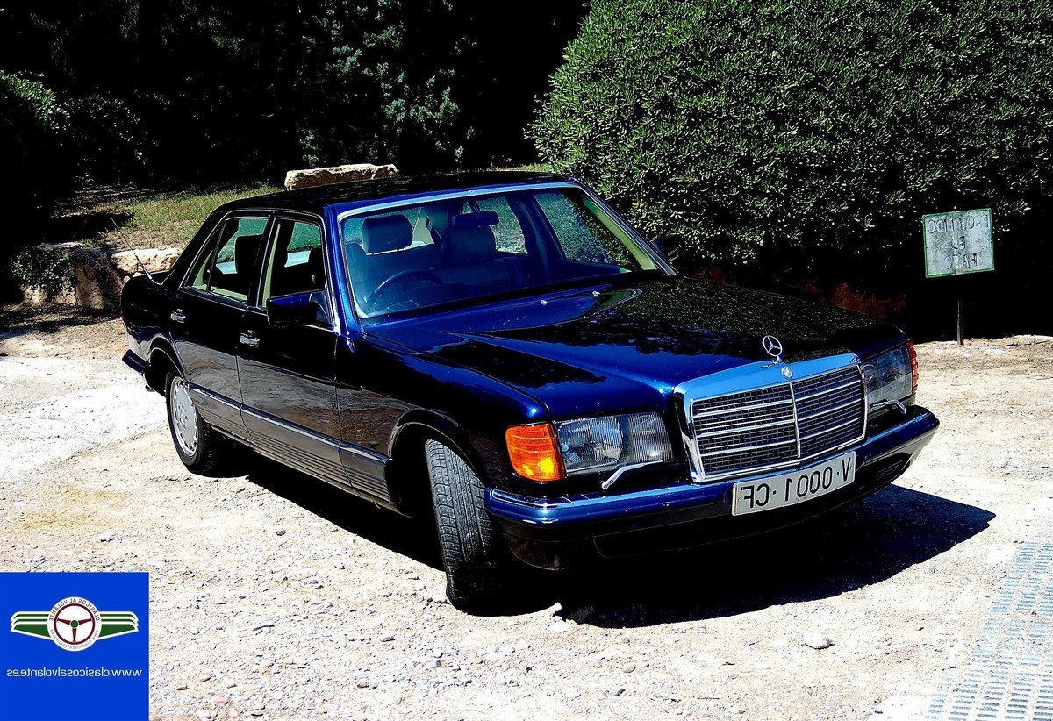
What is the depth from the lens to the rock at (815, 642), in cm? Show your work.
Edge pixels: (802, 641), (831, 641)
True size parallel to the image plane ≈ 10.4 cm
Size in the image = 831 − 802 = 29 px
Focal length ≈ 1180 px
Depth = focal length × true size / size in the image = 1180 × 10.4 / 29 = 423.2 cm
